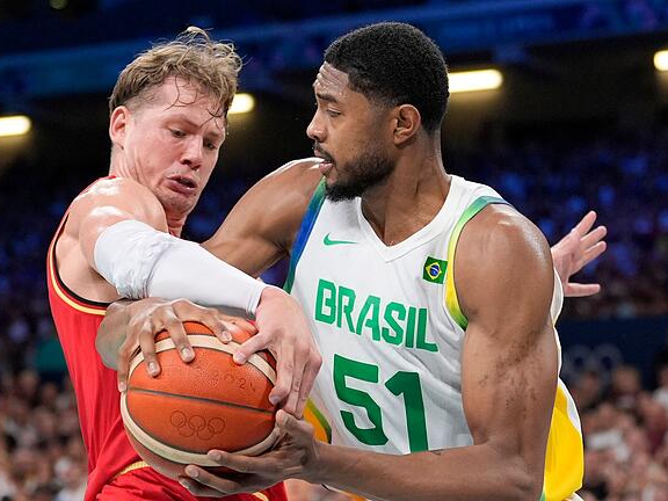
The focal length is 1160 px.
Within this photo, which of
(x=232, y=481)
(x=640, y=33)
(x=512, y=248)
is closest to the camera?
(x=232, y=481)

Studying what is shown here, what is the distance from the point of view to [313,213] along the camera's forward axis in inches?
129

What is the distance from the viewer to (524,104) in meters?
17.5

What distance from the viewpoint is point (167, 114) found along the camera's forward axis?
10.3ft

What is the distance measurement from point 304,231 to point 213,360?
0.98 metres

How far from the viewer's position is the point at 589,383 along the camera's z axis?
9140 millimetres

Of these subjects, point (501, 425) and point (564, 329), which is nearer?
point (501, 425)

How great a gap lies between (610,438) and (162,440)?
632 cm

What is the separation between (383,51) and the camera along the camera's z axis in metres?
3.00

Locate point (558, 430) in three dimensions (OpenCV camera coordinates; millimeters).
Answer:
(651, 523, 3357)

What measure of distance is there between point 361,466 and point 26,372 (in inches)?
426

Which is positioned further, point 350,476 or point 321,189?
point 321,189

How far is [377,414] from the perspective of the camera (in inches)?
122

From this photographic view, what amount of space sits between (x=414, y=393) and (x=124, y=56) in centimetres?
1403

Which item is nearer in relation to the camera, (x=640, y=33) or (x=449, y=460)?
(x=449, y=460)

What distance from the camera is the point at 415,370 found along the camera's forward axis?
9.90 ft

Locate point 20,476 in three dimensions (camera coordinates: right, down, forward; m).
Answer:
(-2.69, 1.93, 9.94)

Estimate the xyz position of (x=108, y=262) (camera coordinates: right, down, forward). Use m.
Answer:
(-0.50, 0.03, 2.55)

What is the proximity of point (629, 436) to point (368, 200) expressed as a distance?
5.24m

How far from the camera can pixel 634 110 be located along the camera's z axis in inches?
653

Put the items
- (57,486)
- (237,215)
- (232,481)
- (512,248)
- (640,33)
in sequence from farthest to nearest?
(640,33) > (57,486) > (237,215) > (512,248) > (232,481)

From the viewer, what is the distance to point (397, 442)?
311cm

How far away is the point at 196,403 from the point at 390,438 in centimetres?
92
